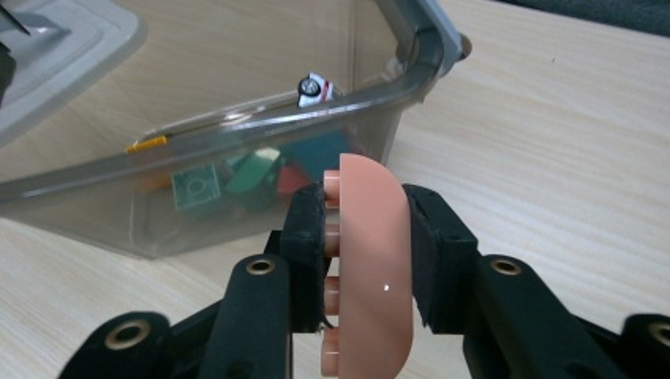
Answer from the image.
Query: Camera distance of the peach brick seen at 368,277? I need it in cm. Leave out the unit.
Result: 8.6
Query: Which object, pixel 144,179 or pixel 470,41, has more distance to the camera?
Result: pixel 470,41
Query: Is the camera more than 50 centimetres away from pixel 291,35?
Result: no
